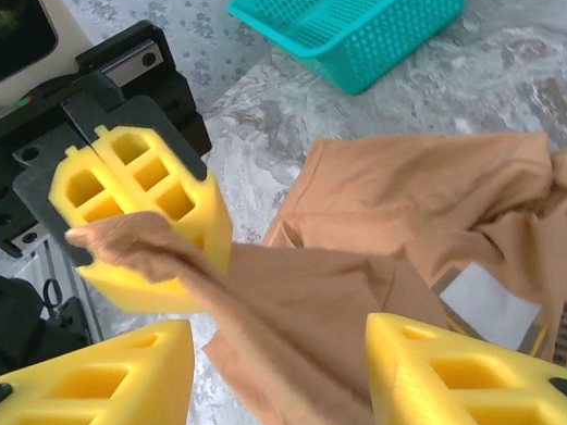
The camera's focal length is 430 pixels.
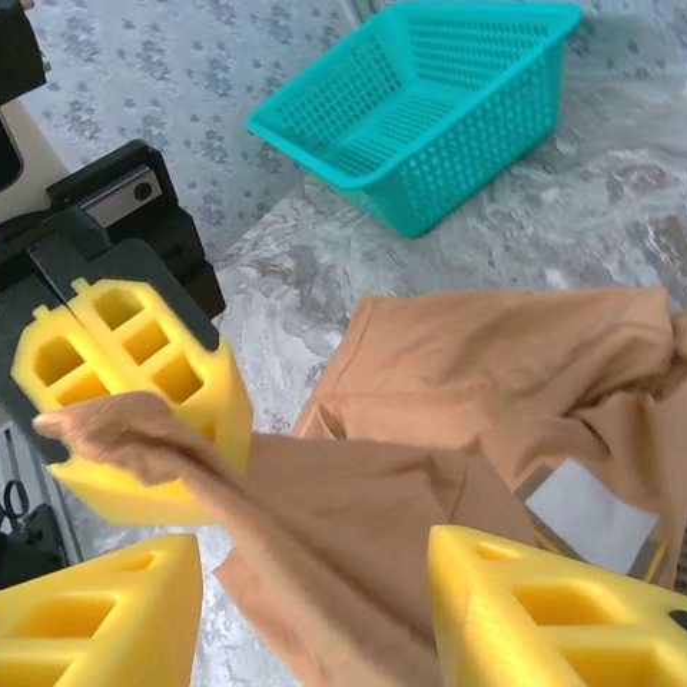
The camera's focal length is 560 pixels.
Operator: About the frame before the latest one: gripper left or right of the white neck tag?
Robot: Left.
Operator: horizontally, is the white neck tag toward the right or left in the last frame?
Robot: Right.
